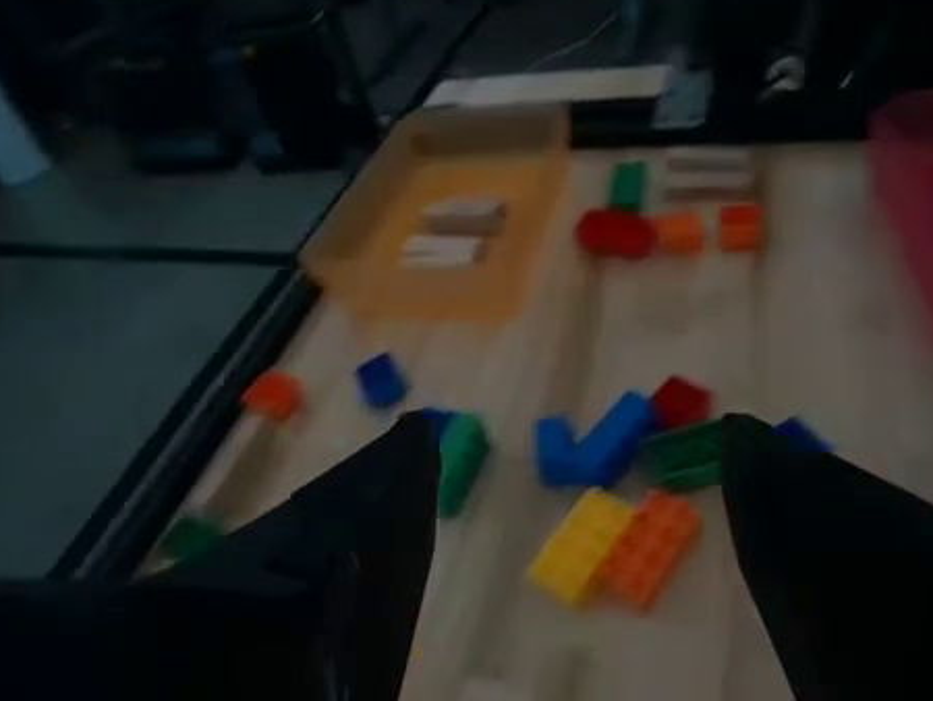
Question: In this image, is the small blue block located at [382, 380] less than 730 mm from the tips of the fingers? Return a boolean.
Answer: True

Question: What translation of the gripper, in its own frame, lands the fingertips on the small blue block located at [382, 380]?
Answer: Left: 121 mm; down: 151 mm; forward: 368 mm

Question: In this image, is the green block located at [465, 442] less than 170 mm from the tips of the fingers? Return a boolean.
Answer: False

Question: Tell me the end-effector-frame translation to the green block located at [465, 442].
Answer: Left: 51 mm; down: 161 mm; forward: 291 mm

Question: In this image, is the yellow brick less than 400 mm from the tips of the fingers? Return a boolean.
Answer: True

